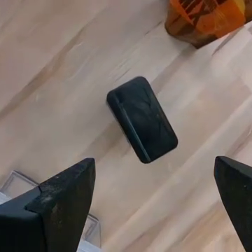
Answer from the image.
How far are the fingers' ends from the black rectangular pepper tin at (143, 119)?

55 millimetres

